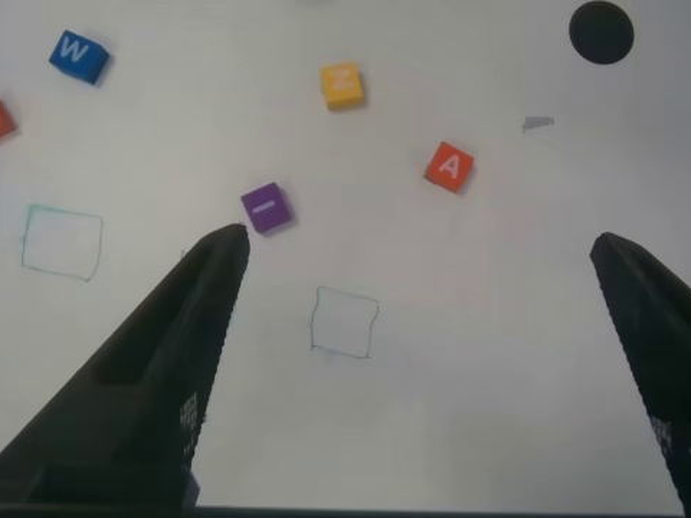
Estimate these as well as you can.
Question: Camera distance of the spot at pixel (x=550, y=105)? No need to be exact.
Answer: 39 cm.

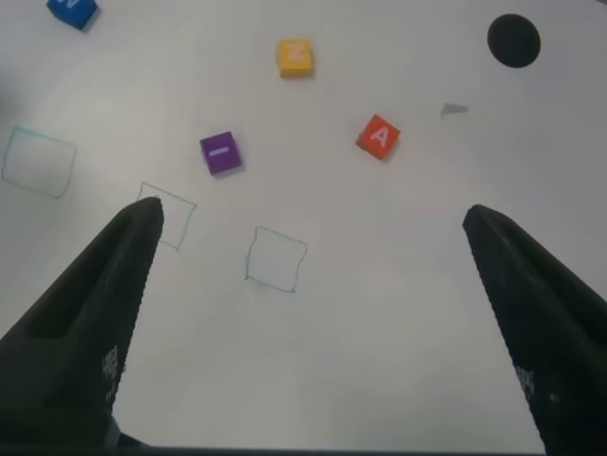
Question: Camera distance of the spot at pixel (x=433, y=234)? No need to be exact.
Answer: 40 cm.

